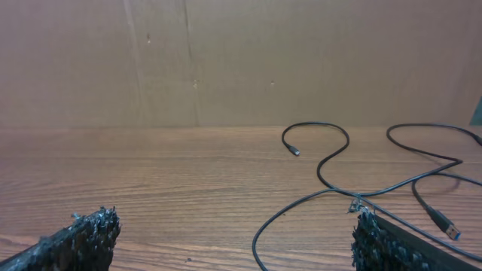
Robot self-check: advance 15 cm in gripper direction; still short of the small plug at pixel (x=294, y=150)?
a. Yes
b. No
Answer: a
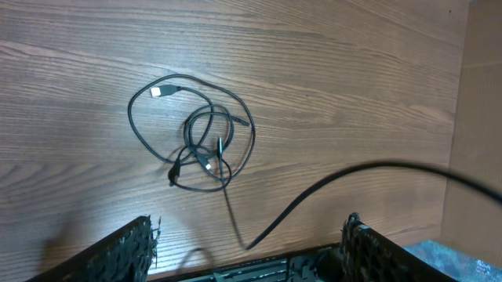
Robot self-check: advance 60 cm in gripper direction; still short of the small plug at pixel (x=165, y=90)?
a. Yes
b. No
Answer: b
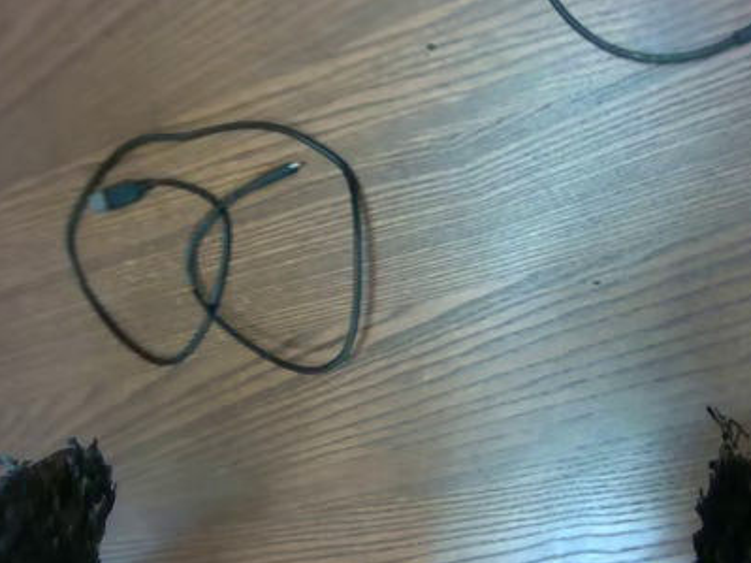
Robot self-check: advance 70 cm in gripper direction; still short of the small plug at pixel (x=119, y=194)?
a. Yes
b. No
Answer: b
